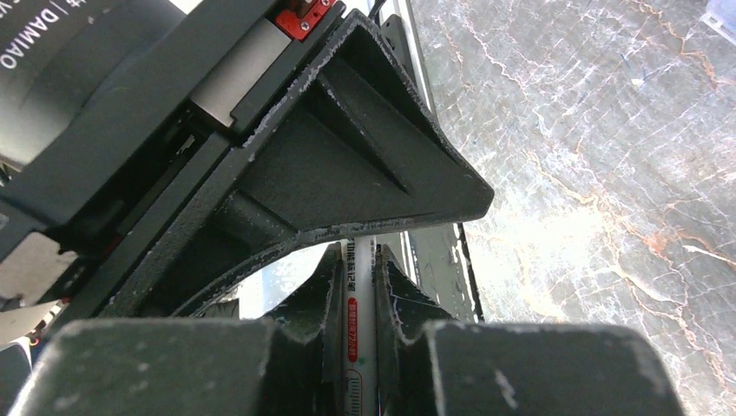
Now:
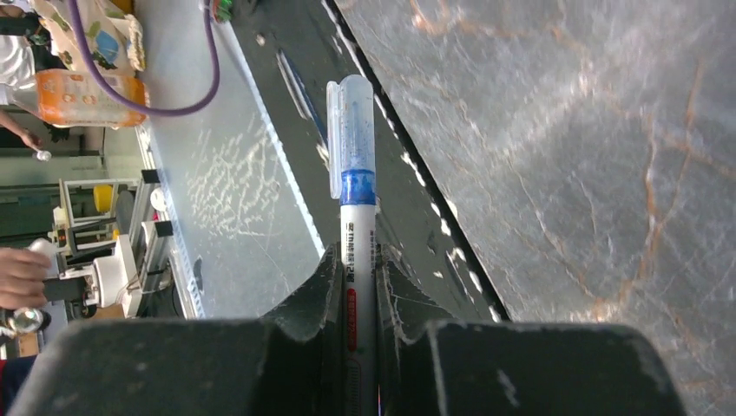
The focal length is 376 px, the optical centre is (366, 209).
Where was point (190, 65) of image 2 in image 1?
hidden
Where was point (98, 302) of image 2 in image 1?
hidden
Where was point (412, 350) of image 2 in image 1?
on the gripper
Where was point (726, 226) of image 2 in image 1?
out of view
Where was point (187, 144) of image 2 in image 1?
hidden
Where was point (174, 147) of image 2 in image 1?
hidden
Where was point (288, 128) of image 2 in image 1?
hidden
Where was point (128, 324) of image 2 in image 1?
on the gripper
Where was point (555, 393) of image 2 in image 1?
on the gripper
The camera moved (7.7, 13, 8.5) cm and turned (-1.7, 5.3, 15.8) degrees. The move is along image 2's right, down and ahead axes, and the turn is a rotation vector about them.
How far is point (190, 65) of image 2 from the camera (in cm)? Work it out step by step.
Same point in image 1: hidden, so can't triangulate
Estimated depth ≈ 49.1 cm
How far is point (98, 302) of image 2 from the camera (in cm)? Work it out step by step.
Same point in image 1: hidden, so can't triangulate
Estimated depth ≈ 79.0 cm
